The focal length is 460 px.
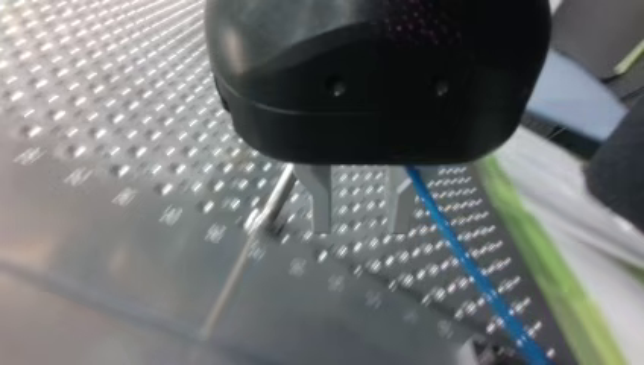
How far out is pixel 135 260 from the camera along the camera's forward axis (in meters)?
0.17

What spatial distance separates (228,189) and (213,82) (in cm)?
13.0

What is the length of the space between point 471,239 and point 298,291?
17.0 centimetres

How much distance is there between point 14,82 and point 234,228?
0.420 ft

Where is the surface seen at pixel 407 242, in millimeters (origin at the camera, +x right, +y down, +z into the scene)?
(48, 27, 277)

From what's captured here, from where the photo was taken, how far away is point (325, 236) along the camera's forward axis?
24.0 centimetres

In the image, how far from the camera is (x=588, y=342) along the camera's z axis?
28.4 cm

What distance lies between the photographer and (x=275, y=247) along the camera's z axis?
21.4cm

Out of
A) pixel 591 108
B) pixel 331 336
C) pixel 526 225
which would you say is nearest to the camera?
pixel 331 336

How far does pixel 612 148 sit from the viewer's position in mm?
765

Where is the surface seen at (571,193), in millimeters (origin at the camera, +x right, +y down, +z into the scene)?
(355, -4, 673)

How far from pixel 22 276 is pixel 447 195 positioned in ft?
0.98

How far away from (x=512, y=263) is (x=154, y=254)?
246 millimetres

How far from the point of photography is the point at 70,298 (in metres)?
0.14

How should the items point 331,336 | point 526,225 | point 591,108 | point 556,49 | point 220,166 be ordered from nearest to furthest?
point 331,336 < point 220,166 < point 526,225 < point 591,108 < point 556,49

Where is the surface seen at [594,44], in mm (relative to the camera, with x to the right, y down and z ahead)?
(699, -397, 1210)

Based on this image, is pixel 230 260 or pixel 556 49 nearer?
pixel 230 260

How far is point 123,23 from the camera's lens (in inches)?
13.56

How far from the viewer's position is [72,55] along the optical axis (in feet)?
0.88

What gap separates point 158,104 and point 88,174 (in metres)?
0.09

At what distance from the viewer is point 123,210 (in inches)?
7.36

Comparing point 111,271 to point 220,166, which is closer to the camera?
point 111,271

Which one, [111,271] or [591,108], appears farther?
[591,108]
